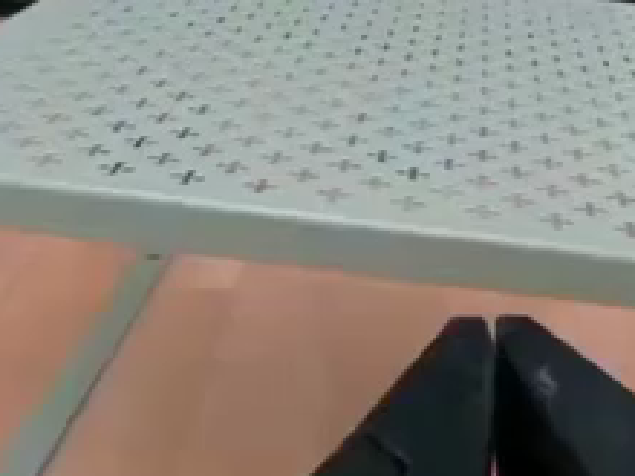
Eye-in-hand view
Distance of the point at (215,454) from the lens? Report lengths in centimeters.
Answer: 32.1
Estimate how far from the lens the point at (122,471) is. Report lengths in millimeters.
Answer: 312
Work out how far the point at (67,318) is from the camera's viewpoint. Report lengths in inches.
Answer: 15.3
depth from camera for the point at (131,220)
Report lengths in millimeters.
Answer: 191
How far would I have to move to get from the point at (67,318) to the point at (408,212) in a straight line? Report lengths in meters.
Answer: 0.235
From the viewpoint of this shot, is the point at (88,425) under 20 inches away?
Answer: yes
